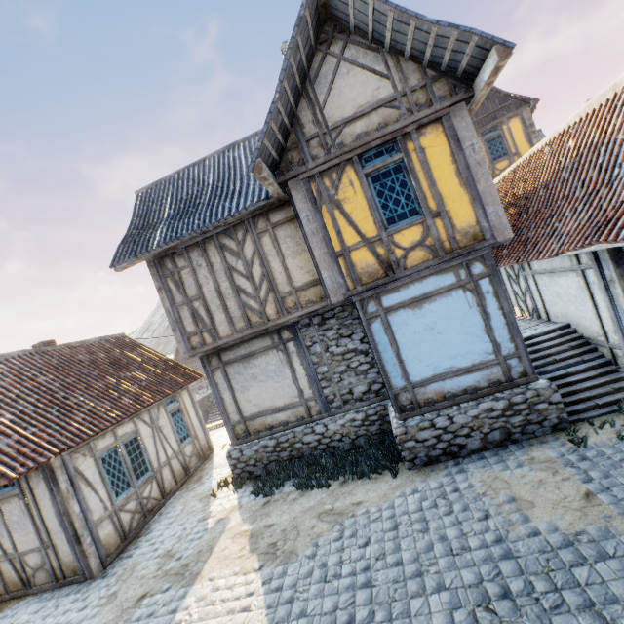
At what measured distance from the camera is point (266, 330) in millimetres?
8469

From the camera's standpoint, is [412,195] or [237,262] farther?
[237,262]

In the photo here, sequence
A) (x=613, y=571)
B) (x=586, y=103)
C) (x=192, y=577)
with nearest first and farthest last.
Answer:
(x=613, y=571) < (x=192, y=577) < (x=586, y=103)

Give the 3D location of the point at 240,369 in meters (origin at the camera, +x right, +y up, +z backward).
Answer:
(-2.12, -1.69, -9.23)

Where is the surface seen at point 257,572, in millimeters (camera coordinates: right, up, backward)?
(-964, -4647, -5559)

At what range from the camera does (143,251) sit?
325 inches

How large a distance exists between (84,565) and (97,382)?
503 cm

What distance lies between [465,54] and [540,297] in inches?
250

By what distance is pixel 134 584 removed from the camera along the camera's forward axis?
6480 millimetres

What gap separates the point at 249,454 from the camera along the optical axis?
915 cm

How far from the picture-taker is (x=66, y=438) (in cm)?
773

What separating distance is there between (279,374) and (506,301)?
19.6 ft

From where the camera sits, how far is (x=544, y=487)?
509 centimetres

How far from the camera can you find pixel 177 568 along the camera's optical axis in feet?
21.2

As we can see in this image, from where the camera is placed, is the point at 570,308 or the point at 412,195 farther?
the point at 570,308

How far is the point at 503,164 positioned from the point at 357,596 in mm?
19844

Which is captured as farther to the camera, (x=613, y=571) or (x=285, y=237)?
(x=285, y=237)

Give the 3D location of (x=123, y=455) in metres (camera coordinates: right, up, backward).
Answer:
(-5.35, -4.08, -8.84)

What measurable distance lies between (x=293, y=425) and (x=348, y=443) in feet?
5.32

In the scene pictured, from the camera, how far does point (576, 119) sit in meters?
7.96

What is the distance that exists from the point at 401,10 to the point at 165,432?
1267cm

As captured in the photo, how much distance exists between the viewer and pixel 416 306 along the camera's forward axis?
683cm

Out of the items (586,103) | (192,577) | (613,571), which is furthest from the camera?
(586,103)
